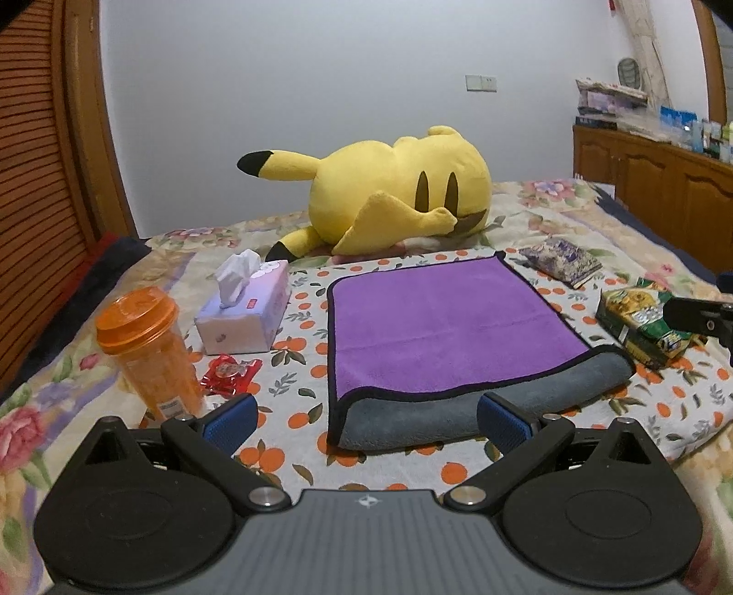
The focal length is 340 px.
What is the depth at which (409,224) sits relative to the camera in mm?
601

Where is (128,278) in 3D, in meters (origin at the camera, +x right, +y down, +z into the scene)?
(-0.544, -0.085, 0.628)

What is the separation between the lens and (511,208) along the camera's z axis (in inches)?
33.72

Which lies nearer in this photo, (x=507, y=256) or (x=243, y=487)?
(x=243, y=487)

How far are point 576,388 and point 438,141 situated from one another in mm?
579

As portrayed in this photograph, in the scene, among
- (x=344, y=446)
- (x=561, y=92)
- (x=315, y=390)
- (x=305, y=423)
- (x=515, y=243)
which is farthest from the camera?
(x=561, y=92)

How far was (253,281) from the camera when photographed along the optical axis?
44.4cm

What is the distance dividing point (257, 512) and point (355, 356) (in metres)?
0.323

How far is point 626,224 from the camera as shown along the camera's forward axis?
73.8 cm

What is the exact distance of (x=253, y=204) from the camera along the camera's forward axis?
1.662 metres

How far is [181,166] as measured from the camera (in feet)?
4.886

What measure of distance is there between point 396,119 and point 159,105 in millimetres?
1271

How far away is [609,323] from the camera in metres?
0.352

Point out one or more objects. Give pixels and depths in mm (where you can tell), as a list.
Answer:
- tissue box [244, 311]: 382 mm
- yellow plush toy [394, 192]
- orange tumbler [148, 352]: 239 mm
- purple towel [439, 320]: 422 mm
- purple packet [560, 260]: 483 mm
- green snack bag [642, 322]: 307 mm

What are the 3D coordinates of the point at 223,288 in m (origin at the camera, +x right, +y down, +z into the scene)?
(-0.170, -0.032, 0.371)

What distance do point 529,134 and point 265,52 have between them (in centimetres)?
147.2

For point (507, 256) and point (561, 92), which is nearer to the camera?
point (507, 256)

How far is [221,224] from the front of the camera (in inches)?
66.45
